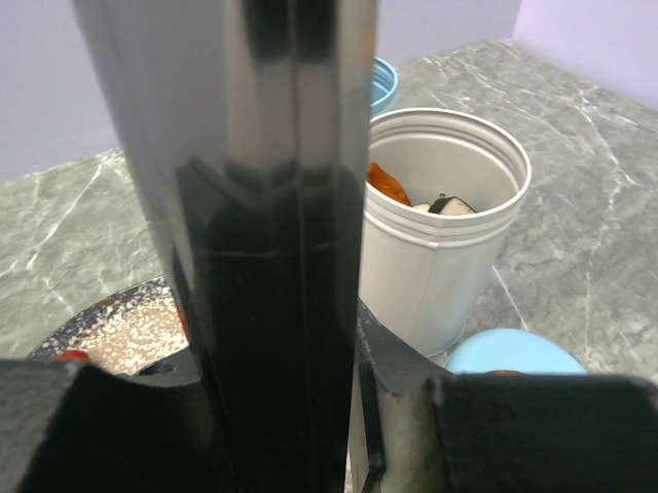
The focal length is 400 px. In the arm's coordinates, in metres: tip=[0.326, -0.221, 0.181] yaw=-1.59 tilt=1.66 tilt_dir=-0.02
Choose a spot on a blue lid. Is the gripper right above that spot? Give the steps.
Blue lid: at (515, 349)
Where the gripper would land: (319, 449)
Gap right in the picture ≈ 0.139 m
Gap up in the picture ≈ 0.060 m
Picture right, in the arm's axes = (cos(yaw), sin(yaw)) = (cos(-1.59), sin(-1.59)) = (-0.019, -1.000)
Picture up, in the arm's axes = (-sin(yaw), cos(yaw)) = (1.000, -0.019)
Move = gap right * picture right + gap up * picture up = 0.139 * (-0.019, -1.000) + 0.060 * (1.000, -0.019) = (0.057, -0.140) m
Goal = tip + move = (0.326, -0.221) + (0.057, -0.140) = (0.383, -0.361) m
Length of the move = sqrt(0.057^2 + (-0.140)^2) = 0.151 m
Lined up (within 0.02 m)? 0.151 >= 0.02, so no
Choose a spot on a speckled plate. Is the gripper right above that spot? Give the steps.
Speckled plate: at (131, 329)
Where the gripper would land: (319, 449)
Gap right in the picture ≈ -0.153 m
Gap up in the picture ≈ 0.083 m
Picture right, in the arm's axes = (cos(yaw), sin(yaw)) = (cos(-1.59), sin(-1.59)) = (-0.019, -1.000)
Picture up, in the arm's axes = (-sin(yaw), cos(yaw)) = (1.000, -0.019)
Move = gap right * picture right + gap up * picture up = -0.153 * (-0.019, -1.000) + 0.083 * (1.000, -0.019) = (0.086, 0.151) m
Goal = tip + move = (0.326, -0.221) + (0.086, 0.151) = (0.412, -0.070) m
Length of the move = sqrt(0.086^2 + 0.151^2) = 0.174 m
Lined up (within 0.02 m)? 0.174 >= 0.02, so no
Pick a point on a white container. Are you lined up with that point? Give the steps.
White container: at (426, 262)
Where the gripper would land: (319, 449)
Gap right in the picture ≈ 0.059 m
Gap up in the picture ≈ 0.060 m
Picture right, in the arm's axes = (cos(yaw), sin(yaw)) = (cos(-1.59), sin(-1.59)) = (-0.019, -1.000)
Picture up, in the arm's axes = (-sin(yaw), cos(yaw)) = (1.000, -0.019)
Move = gap right * picture right + gap up * picture up = 0.059 * (-0.019, -1.000) + 0.060 * (1.000, -0.019) = (0.059, -0.060) m
Goal = tip + move = (0.326, -0.221) + (0.059, -0.060) = (0.385, -0.281) m
Length of the move = sqrt(0.059^2 + (-0.060)^2) = 0.084 m
Lined up (within 0.02 m)? 0.084 >= 0.02, so no
